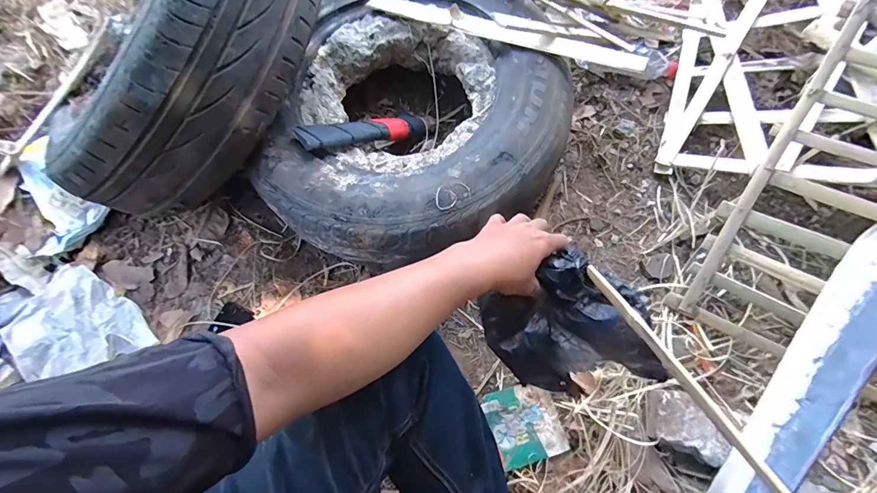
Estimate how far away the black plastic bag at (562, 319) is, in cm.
47.0
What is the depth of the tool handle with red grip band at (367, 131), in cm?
72.4
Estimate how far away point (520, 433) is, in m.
0.64
